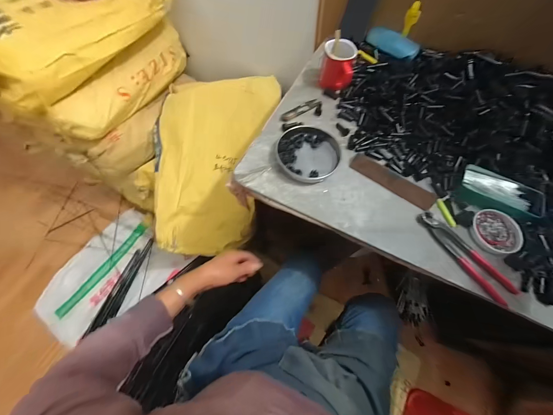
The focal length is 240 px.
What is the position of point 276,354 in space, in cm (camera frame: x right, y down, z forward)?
(0.1, 29.7, 47.9)

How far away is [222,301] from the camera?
3.139ft

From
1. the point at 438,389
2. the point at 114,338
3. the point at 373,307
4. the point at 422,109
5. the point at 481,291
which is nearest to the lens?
the point at 114,338

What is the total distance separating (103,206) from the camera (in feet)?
4.432

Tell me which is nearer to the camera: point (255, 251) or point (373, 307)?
point (373, 307)

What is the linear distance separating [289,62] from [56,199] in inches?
57.65

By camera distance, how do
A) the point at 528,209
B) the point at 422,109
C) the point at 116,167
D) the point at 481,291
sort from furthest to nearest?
1. the point at 116,167
2. the point at 422,109
3. the point at 528,209
4. the point at 481,291

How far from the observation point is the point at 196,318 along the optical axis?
36.29 inches

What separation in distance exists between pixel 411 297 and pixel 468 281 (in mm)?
883

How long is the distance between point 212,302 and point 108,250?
0.706 metres

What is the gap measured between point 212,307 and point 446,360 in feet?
3.607

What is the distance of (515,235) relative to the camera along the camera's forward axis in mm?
479

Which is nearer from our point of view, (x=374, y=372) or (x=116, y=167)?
(x=374, y=372)

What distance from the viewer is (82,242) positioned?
1.317 metres

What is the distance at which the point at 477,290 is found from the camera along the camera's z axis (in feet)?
1.420

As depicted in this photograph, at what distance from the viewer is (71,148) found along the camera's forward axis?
84.1cm

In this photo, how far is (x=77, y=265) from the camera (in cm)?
119.3

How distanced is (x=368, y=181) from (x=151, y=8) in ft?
3.028

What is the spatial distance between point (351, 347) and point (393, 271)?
0.794 m

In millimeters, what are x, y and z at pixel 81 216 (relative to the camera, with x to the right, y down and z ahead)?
(-1089, 49, 1323)

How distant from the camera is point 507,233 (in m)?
0.478

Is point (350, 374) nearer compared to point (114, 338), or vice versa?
point (114, 338)

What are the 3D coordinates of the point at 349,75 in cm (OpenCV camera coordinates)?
(17.7, -32.1, 57.5)
